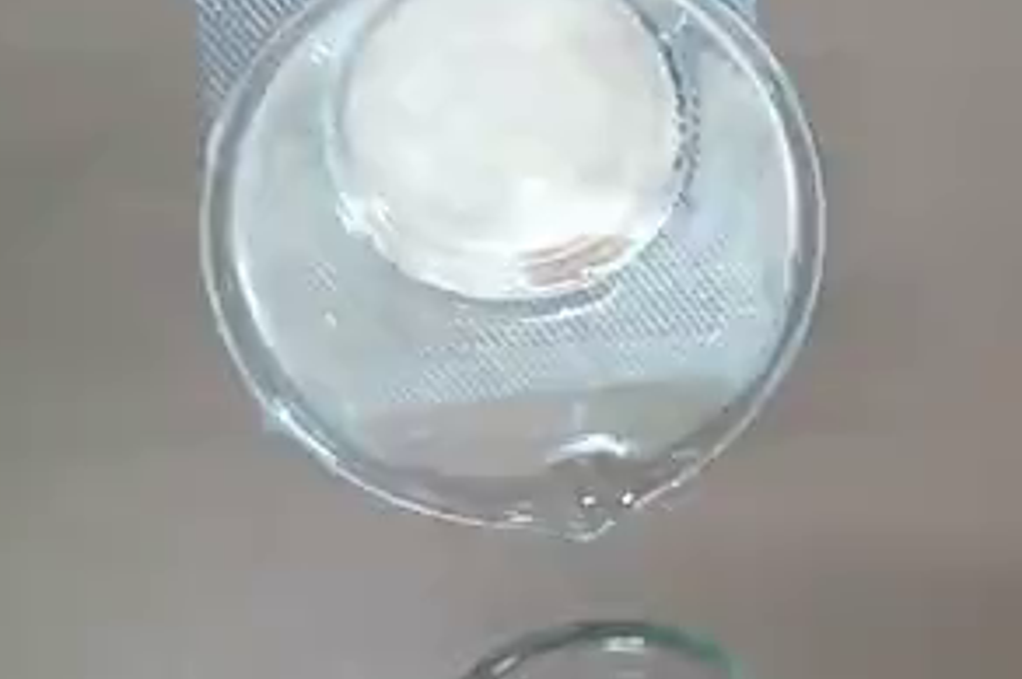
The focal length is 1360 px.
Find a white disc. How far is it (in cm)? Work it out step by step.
Location: (509, 117)
Endpoints: (342, 94), (677, 166)
Span in pixels = √((677 − 342)² + (166 − 94)²) = 343 px
Physical span ≈ 7.7 cm
Distance from the camera = focal length × physical span ÷ span in pixels = 1360 × 7.7 ÷ 343 = 30.5 cm
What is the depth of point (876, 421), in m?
0.493
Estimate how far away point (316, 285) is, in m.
0.313
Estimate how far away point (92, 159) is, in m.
0.427
